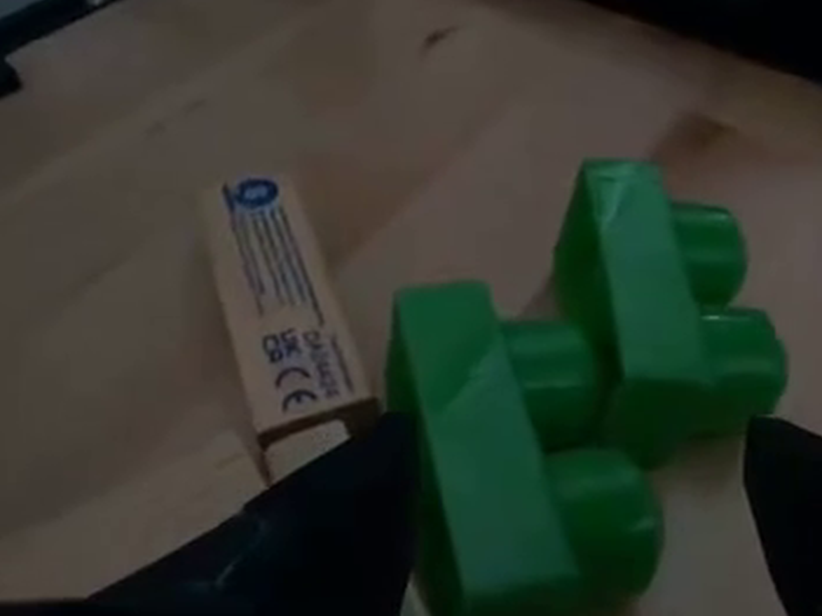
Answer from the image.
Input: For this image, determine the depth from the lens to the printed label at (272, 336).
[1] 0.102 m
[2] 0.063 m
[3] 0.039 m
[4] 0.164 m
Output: 4
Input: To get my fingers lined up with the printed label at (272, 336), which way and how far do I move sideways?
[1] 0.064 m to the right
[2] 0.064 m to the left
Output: 2
